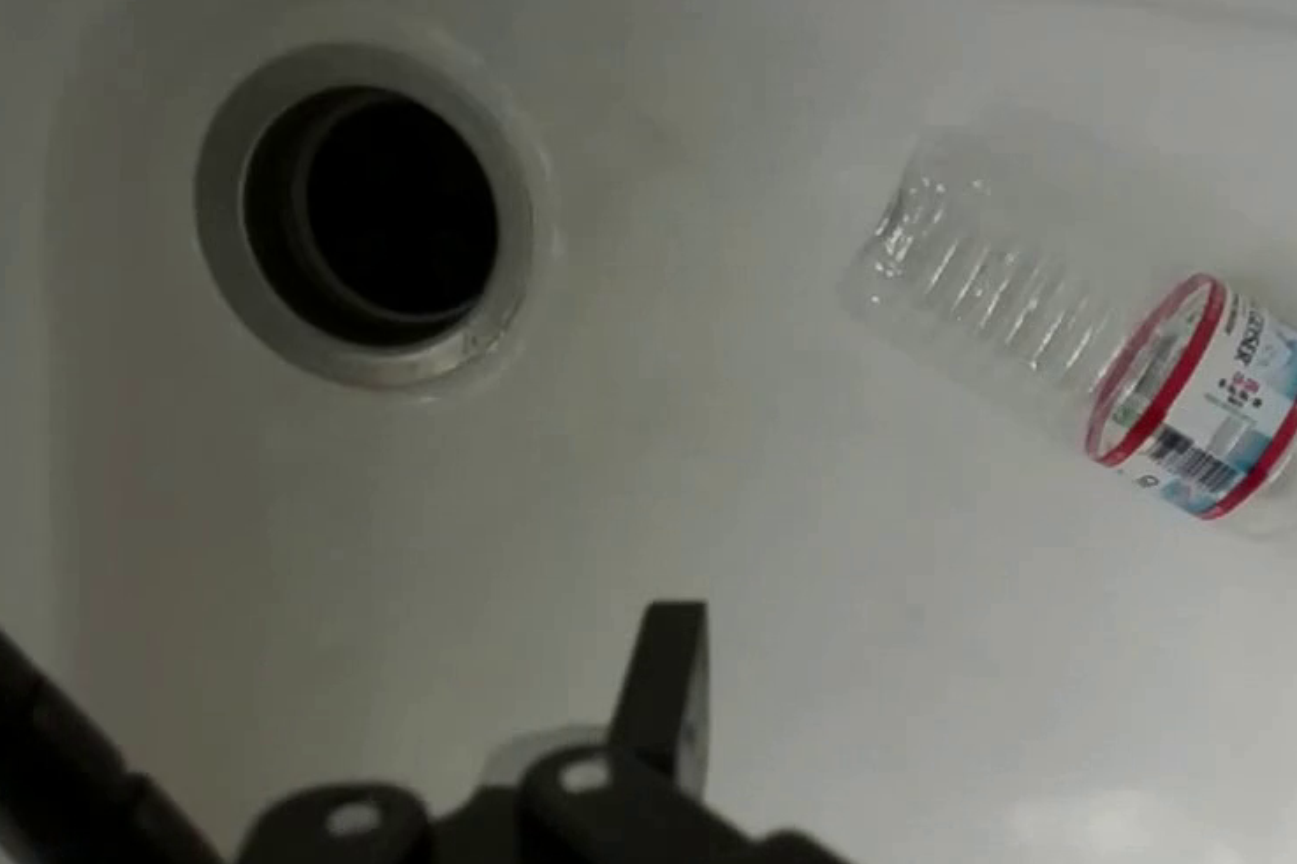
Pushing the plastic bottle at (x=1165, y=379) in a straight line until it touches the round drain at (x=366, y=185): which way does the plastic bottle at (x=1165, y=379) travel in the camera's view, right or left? left
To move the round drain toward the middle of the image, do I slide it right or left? right
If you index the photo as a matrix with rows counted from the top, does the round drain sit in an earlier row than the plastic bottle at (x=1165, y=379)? yes
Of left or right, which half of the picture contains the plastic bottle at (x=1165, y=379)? right
